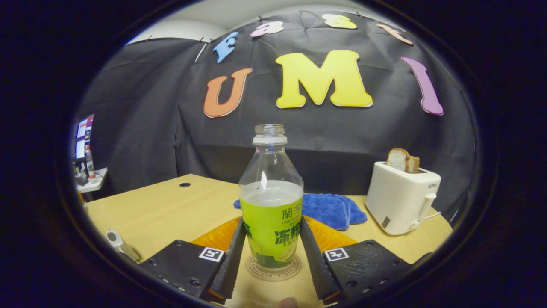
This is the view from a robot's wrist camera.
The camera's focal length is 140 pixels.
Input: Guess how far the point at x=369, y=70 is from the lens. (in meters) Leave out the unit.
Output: 0.322
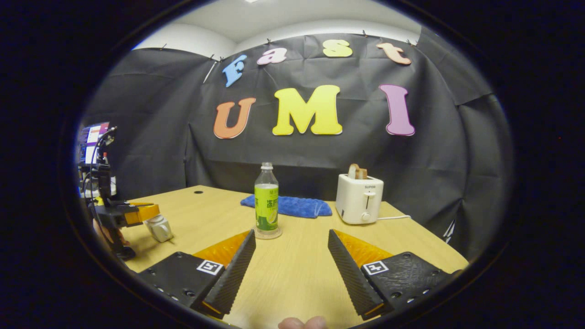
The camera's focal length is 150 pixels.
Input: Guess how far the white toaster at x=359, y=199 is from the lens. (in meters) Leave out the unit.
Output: 0.400
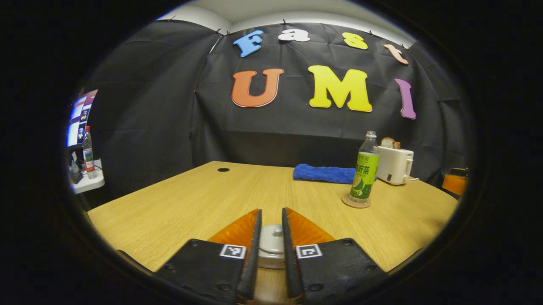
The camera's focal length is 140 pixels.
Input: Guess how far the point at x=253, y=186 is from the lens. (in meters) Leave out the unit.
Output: 0.426
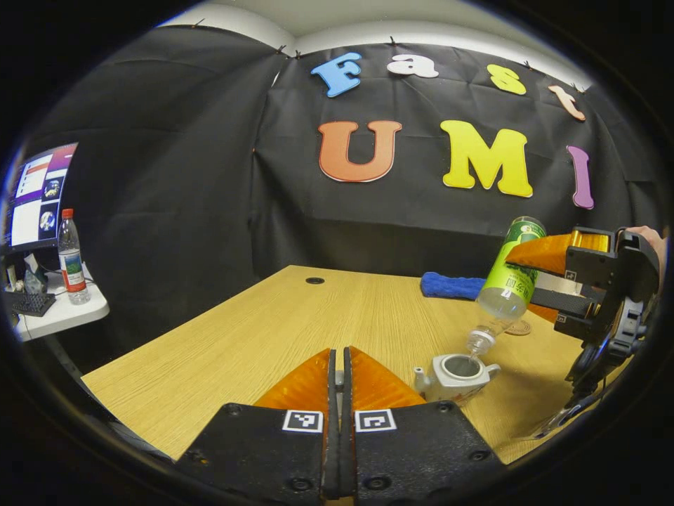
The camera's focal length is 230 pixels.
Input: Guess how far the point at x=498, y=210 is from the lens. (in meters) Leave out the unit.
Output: 0.596
